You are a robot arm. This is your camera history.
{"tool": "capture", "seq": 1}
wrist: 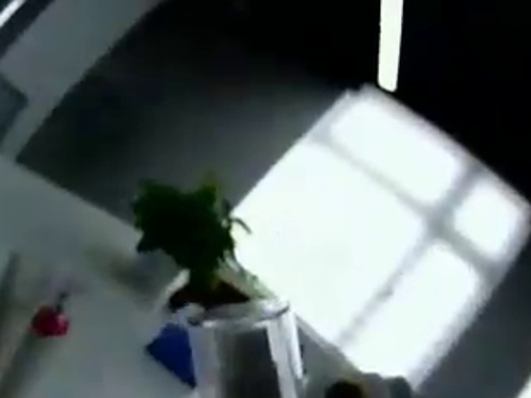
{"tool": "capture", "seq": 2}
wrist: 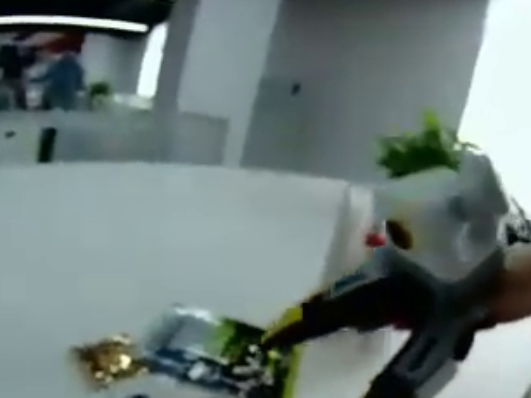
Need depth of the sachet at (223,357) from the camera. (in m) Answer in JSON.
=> {"value_m": 0.34}
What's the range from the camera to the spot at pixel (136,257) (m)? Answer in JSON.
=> {"value_m": 0.52}
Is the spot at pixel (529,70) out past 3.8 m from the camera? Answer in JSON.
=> {"value": false}
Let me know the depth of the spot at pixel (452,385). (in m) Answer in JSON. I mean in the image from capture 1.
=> {"value_m": 1.95}
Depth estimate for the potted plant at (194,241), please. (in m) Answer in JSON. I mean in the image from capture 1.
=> {"value_m": 1.01}
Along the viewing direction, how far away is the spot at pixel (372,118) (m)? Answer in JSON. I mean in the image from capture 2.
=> {"value_m": 2.86}
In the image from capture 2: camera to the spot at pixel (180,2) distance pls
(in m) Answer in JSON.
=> {"value_m": 2.75}
